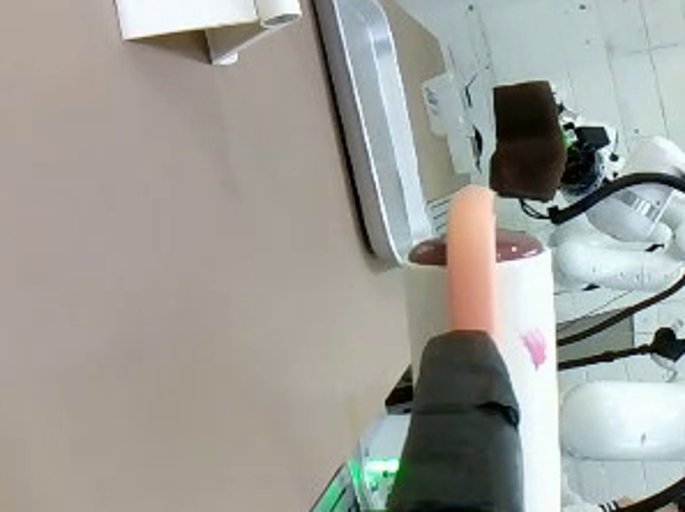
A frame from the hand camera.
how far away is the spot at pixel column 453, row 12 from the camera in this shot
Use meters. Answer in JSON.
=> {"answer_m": 4.284}
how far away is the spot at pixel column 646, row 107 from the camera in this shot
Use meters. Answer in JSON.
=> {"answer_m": 4.031}
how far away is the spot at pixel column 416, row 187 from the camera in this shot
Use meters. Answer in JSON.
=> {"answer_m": 1.167}
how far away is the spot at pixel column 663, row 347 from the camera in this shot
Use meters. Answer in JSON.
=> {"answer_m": 2.686}
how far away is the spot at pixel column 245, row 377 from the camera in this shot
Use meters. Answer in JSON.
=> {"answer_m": 0.539}
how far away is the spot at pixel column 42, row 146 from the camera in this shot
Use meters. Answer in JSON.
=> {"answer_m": 0.374}
